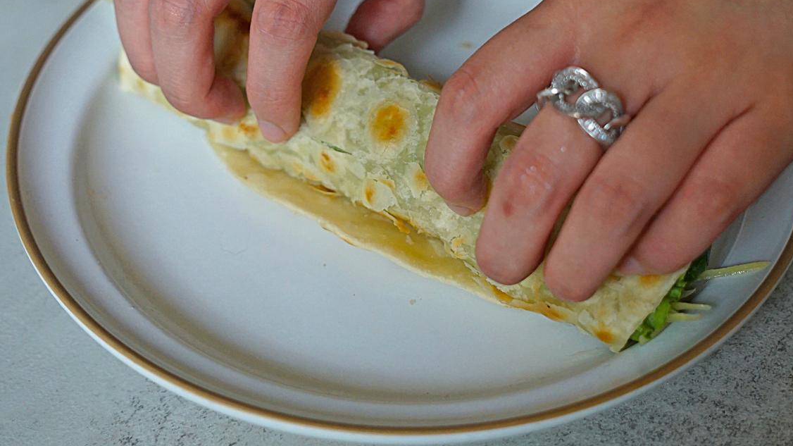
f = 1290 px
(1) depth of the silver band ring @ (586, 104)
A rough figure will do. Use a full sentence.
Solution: The camera sees the silver band ring @ (586, 104) at a depth of 33 cm.
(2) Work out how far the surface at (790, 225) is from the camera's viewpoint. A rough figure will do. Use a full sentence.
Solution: The range from the camera to the surface at (790, 225) is 39 cm.
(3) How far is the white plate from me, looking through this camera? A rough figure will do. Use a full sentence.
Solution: The camera is separated from the white plate by 41 cm.
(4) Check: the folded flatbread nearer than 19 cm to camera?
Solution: no
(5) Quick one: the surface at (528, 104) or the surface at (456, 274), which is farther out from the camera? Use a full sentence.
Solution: Of the surface at (456, 274) and the surface at (528, 104), the one sitting further away is the surface at (456, 274).
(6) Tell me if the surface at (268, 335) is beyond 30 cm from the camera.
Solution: yes
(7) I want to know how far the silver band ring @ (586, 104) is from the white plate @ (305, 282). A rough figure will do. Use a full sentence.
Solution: In the real scene, the silver band ring @ (586, 104) and the white plate @ (305, 282) are separated by 13 cm, point to point.
